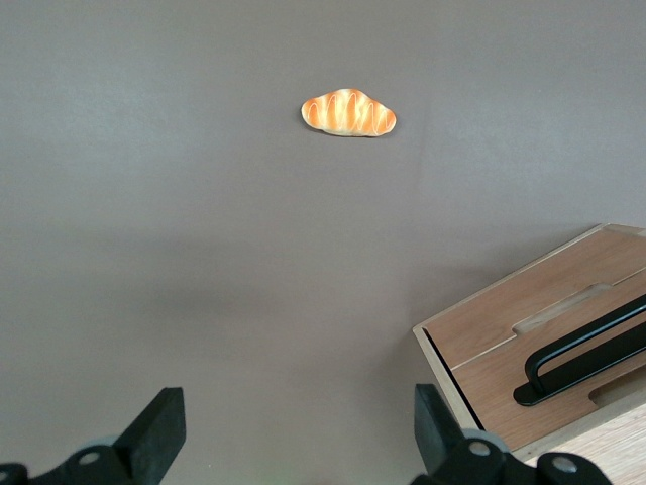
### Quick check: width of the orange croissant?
about 6.5cm

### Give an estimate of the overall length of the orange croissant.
about 13.1cm

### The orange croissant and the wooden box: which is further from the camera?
the orange croissant

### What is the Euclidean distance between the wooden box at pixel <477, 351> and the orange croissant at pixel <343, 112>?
about 36.8cm

